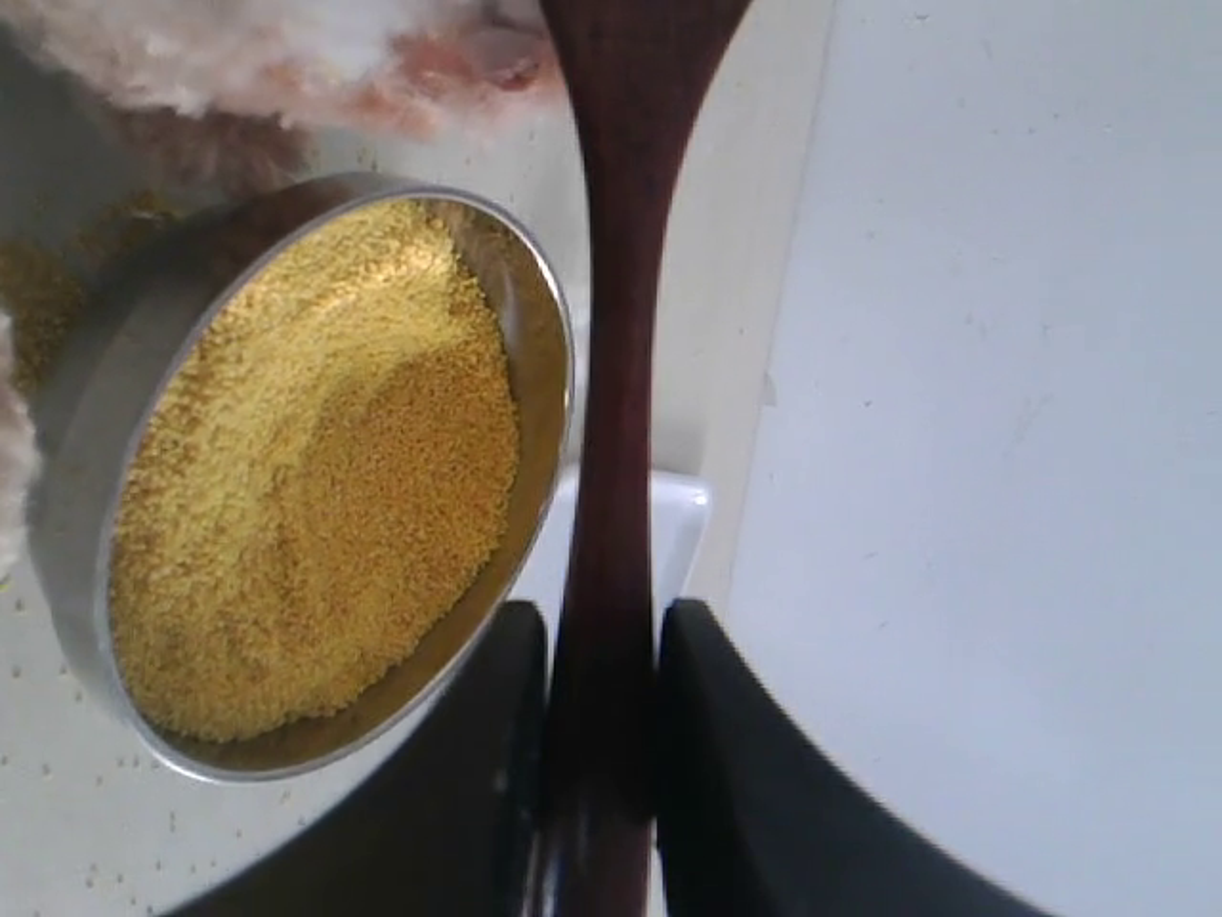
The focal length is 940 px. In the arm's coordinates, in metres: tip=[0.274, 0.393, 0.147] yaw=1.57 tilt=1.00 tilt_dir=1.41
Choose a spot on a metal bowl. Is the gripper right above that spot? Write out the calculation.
Metal bowl: pixel (159, 297)
Spot straight below the gripper: (74, 421)
Offset right in the picture ≈ 0.015 m
Offset up in the picture ≈ 0.023 m
Picture right, in the arm's axes = (cos(yaw), sin(yaw)) = (cos(1.57), sin(1.57)) = (0.001, 1.000)
Picture up, in the arm's axes = (-sin(yaw), cos(yaw)) = (-1.000, 0.001)
Move = offset right · picture right + offset up · picture up = 0.015 · (0.001, 1.000) + 0.023 · (-1.000, 0.001) = (-0.023, 0.015) m
New position = tip + move = (0.274, 0.393) + (-0.023, 0.015) = (0.251, 0.408) m
Length of the move = √((-0.023)² + 0.015²) = 0.027 m
Lined up (within 0.02 m)? 0.027 ≥ 0.02, so no
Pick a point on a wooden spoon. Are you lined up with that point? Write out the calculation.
Wooden spoon: pixel (638, 58)
Spot straight below the gripper: (74, 421)
Offset right in the picture ≈ 0.019 m
Offset up in the picture ≈ 0.071 m
Picture right, in the arm's axes = (cos(yaw), sin(yaw)) = (cos(1.57), sin(1.57)) = (0.001, 1.000)
Picture up, in the arm's axes = (-sin(yaw), cos(yaw)) = (-1.000, 0.001)
Move = offset right · picture right + offset up · picture up = 0.019 · (0.001, 1.000) + 0.071 · (-1.000, 0.001) = (-0.071, 0.019) m
New position = tip + move = (0.274, 0.393) + (-0.071, 0.019) = (0.203, 0.412) m
Length of the move = √((-0.071)² + 0.019²) = 0.073 m
Lined up (within 0.02 m)? 0.073 ≥ 0.02, so no
